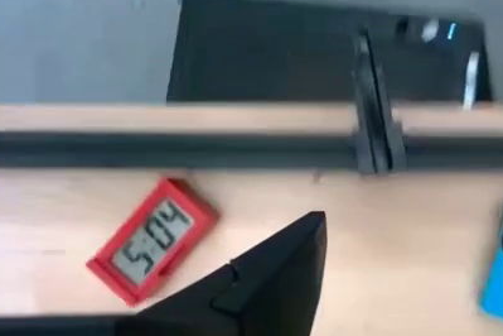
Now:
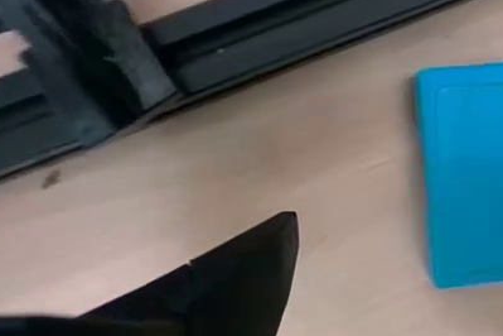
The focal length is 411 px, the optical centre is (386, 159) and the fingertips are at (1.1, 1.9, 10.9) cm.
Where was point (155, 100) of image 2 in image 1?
[396, 166]
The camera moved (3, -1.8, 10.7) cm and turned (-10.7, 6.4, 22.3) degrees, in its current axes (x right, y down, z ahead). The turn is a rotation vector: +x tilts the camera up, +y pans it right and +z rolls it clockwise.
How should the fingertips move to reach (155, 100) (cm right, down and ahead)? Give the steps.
Same point in image 1: (396, 166)
Lens distortion: small
Corrected for the turn = (396, 166) rotated by (10.7, -6.4, -22.3) degrees = (338, 95)
Shift in x = 338 - 155 = 183 px
Pixels from centre = 338 - 386 = -48 px
Depth = (focal length × move right - pixels from centre × move ahead) / shift = (411 × 3 - (-48) × 10.7) / 183 = (1233 - (-513.6)) / 183 = 1746.6 / 183 = 9.5 cm
Right of the camera = (x - centre x) × depth / focal length = (155 - 386) × 9.5 / 411 = -5.3 cm
Down from the camera = (y - centre y) × depth / focal length = (100 - 159) × 9.5 / 411 = -1.4 cm
From the fingertips = (right, down, depth) - fingertips = (-5.3, -1.4, 9.5) - (1.1, 1.9, 10.9) = (-6.4, -3.3, -1.4) cm
Would closing now pinch that exact spot? no
